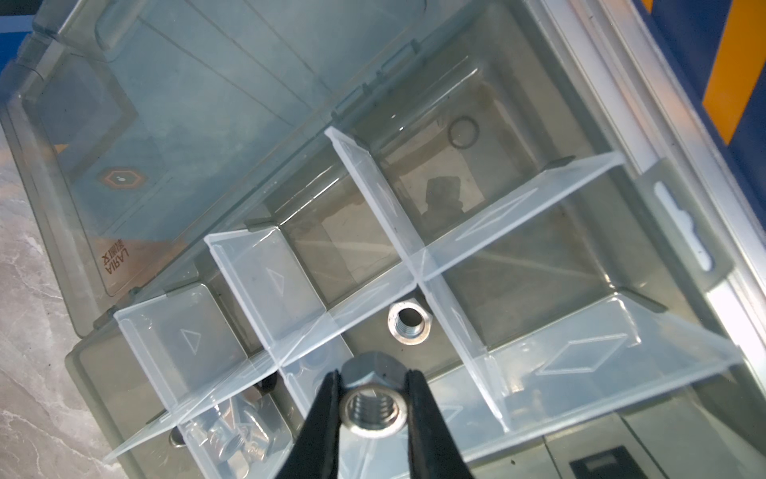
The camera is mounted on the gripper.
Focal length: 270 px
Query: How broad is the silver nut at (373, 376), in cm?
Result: 1.9 cm.
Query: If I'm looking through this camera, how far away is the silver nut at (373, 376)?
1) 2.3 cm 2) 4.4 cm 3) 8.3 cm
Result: 3) 8.3 cm
